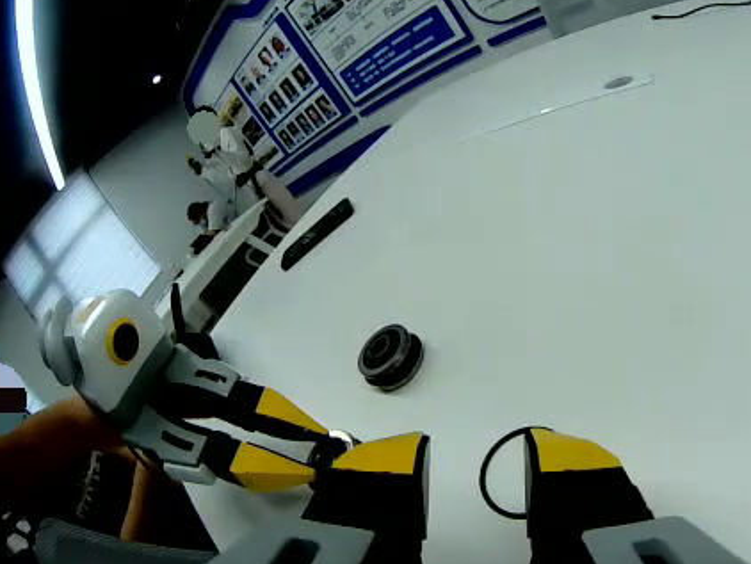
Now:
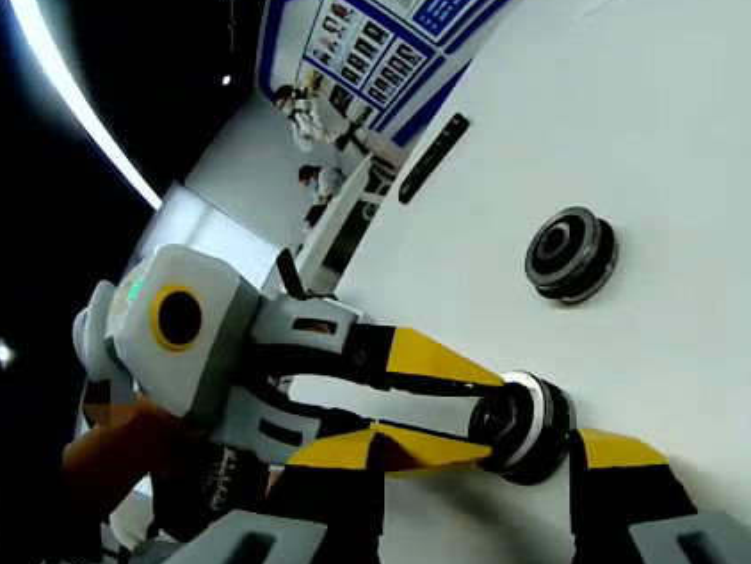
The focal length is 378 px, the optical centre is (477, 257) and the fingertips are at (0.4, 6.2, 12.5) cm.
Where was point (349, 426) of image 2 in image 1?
[228, 444]
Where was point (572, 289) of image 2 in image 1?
[386, 381]
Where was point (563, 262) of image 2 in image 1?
[382, 362]
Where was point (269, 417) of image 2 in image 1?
[169, 429]
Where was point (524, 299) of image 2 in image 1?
[356, 380]
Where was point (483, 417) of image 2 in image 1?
[315, 456]
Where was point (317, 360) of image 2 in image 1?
[209, 398]
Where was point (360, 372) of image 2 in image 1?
[236, 411]
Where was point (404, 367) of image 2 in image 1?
[267, 412]
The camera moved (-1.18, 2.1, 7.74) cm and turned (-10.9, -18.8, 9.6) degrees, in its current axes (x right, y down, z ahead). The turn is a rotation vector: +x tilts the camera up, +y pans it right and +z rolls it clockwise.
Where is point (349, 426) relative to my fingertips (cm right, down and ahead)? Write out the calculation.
In image 1: (228, 444)
Lens distortion: too large to triangulate
Depth by eye ≈ 13.1 cm
Right of the camera ≈ -5.0 cm
Down from the camera ≈ 6.6 cm
Offset = (right, down, depth) - fingertips = (-5.0, 6.6, 13.1) - (0.4, 6.2, 12.5) = (-5.4, 0.4, 0.6) cm
Is that point where the fingertips would close? no
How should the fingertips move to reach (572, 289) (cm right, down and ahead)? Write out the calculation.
In image 1: (386, 381)
Lens distortion: too large to triangulate
Depth by eye ≈ 15.7 cm
Right of the camera = (x - centre x) × depth / focal length = (572 - 477) × 15.7 / 378 = 3.9 cm
Down from the camera = (y - centre y) × depth / focal length = (289 - 257) × 15.7 / 378 = 1.3 cm
Offset = (right, down, depth) - fingertips = (3.9, 1.3, 15.7) - (0.4, 6.2, 12.5) = (3.5, -4.9, 3.2) cm
Is that point where the fingertips would close? no
